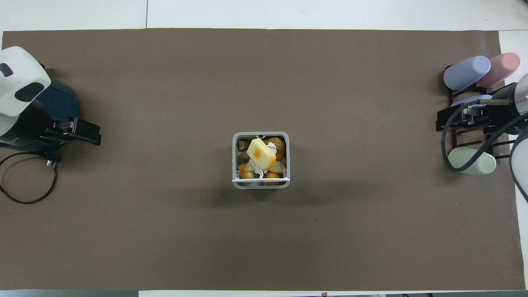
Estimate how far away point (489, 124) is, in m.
0.45
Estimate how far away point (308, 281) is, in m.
0.81
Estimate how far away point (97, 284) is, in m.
0.81
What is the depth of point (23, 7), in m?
0.92
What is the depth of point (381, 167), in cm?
85.0
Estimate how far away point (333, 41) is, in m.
0.89
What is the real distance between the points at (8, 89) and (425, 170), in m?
0.95
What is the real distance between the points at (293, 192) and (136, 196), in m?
0.47
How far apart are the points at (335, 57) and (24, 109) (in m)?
0.78
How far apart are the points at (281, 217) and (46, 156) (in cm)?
72.3
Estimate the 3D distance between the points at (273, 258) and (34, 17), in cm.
108.0
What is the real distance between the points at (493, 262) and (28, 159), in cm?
140.3
